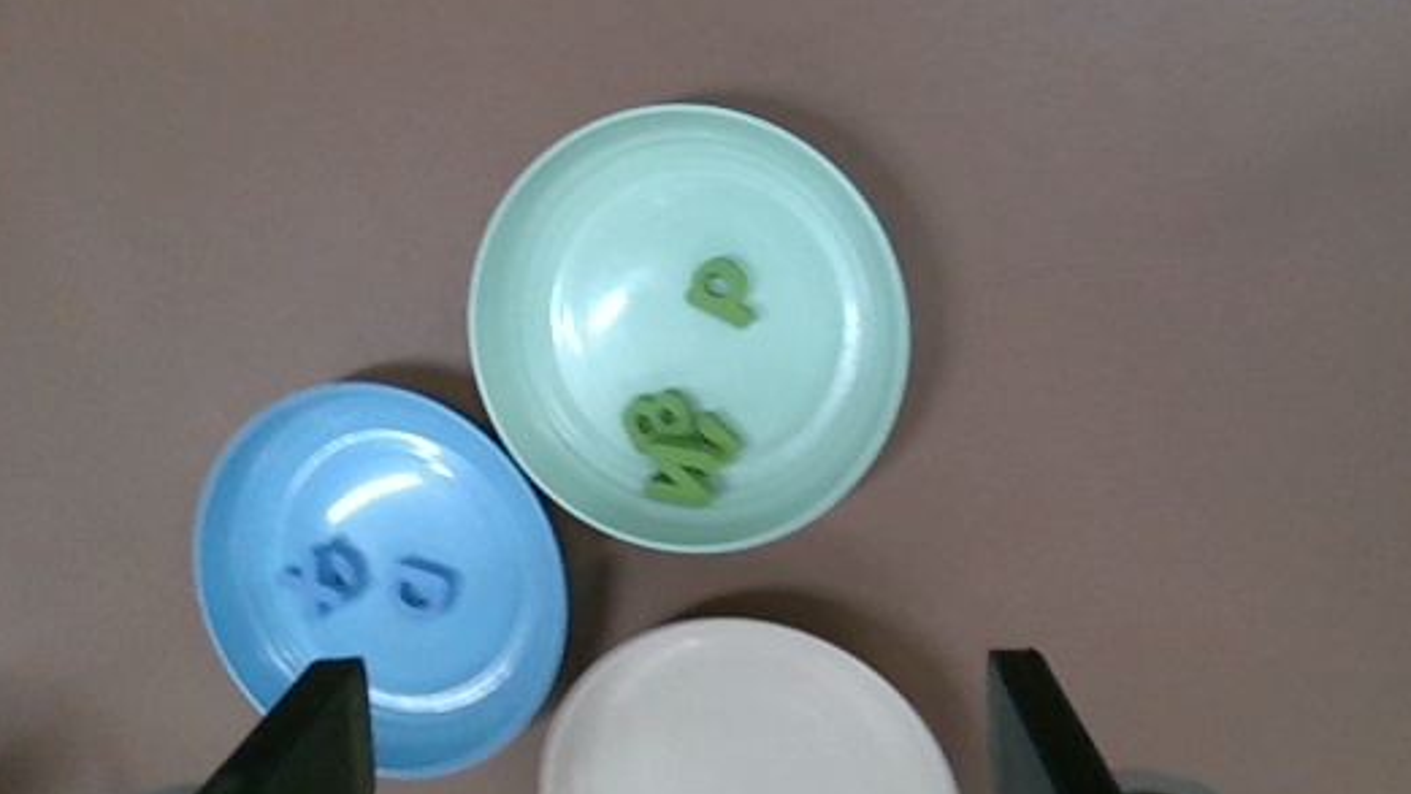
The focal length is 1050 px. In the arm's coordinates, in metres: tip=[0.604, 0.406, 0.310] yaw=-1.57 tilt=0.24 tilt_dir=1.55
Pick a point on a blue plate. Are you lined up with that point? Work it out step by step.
Blue plate: pixel (364, 527)
Spot straight below the gripper: (882, 348)
Error right in the picture ≈ -0.262 m
Error up in the picture ≈ -0.101 m
Picture right, in the arm's axes = (cos(yaw), sin(yaw)) = (cos(-1.57), sin(-1.57)) = (0.001, -1.000)
Picture up, in the arm's axes = (-sin(yaw), cos(yaw)) = (1.000, 0.001)
Move = error right · picture right + error up · picture up = -0.262 · (0.001, -1.000) + (-0.101) · (1.000, 0.001) = (-0.101, 0.262) m
Goal = tip + move = (0.604, 0.406) + (-0.101, 0.262) = (0.503, 0.668) m
Length of the move = √((-0.101)² + 0.262²) = 0.281 m
Lined up (within 0.02 m)? 0.281 ≥ 0.02, so no
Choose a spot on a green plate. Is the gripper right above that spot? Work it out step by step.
Green plate: pixel (589, 323)
Spot straight below the gripper: (882, 348)
Error right in the picture ≈ -0.137 m
Error up in the picture ≈ 0.006 m
Picture right, in the arm's axes = (cos(yaw), sin(yaw)) = (cos(-1.57), sin(-1.57)) = (0.001, -1.000)
Picture up, in the arm's axes = (-sin(yaw), cos(yaw)) = (1.000, 0.001)
Move = error right · picture right + error up · picture up = -0.137 · (0.001, -1.000) + 0.006 · (1.000, 0.001) = (0.006, 0.137) m
Goal = tip + move = (0.604, 0.406) + (0.006, 0.137) = (0.610, 0.543) m
Length of the move = √(0.006² + 0.137²) = 0.137 m
Lined up (within 0.02 m)? 0.137 ≥ 0.02, so no
